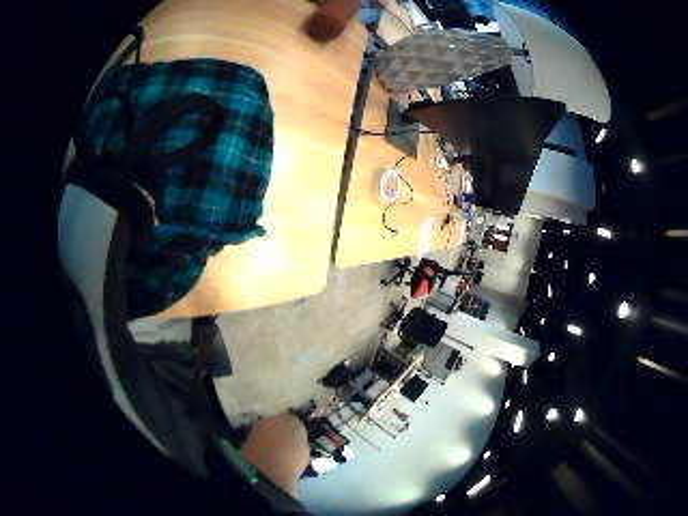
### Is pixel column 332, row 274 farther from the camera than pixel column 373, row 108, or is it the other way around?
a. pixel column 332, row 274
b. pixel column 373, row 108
a

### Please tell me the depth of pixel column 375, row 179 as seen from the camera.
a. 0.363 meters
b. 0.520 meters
b

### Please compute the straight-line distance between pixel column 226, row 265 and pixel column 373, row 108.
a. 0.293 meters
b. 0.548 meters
b

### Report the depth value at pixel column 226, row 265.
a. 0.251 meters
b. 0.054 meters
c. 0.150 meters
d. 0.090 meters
a

